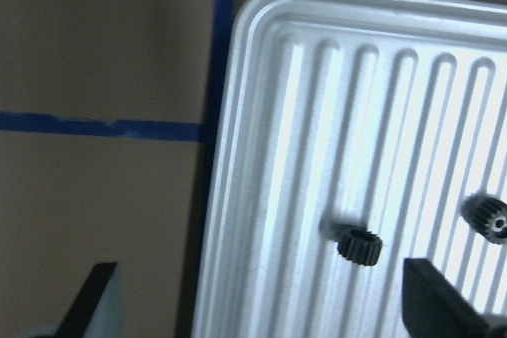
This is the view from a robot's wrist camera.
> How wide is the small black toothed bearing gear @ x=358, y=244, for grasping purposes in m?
0.020
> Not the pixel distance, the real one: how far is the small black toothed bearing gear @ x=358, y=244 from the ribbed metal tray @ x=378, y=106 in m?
0.070
